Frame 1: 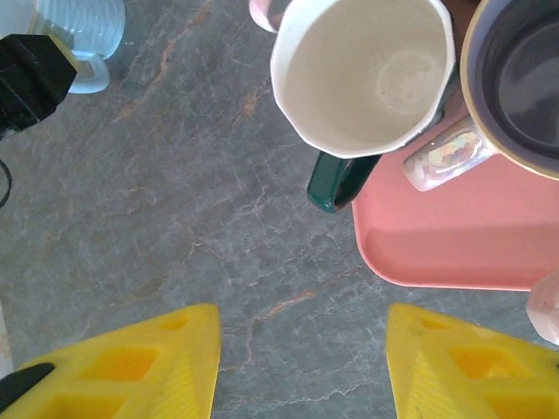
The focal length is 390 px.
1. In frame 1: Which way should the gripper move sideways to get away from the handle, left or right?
Left
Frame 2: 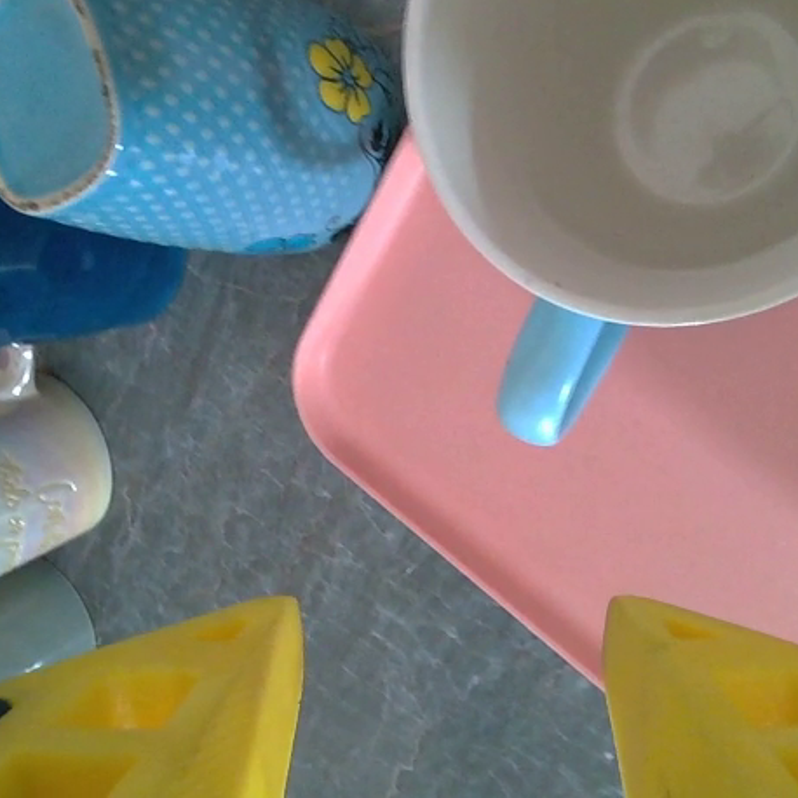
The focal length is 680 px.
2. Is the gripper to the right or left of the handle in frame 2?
Left
